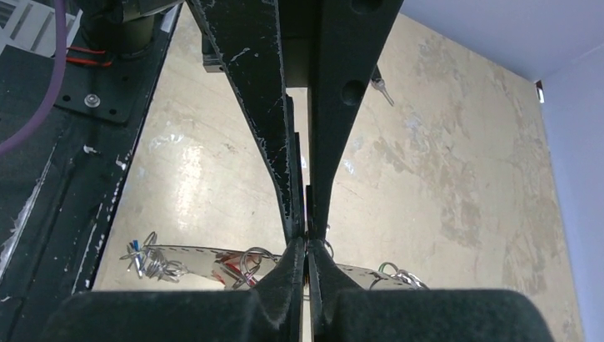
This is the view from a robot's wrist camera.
distance from camera to the spot at pixel column 501, row 22? Don't use digits. sixty-six centimetres
Has the spot at pixel column 457, row 105 got more than 40 centimetres of space between it and the camera? yes
Find the distance between the spot at pixel column 189, row 242 and the camera. Don't use digits. thirty-six centimetres
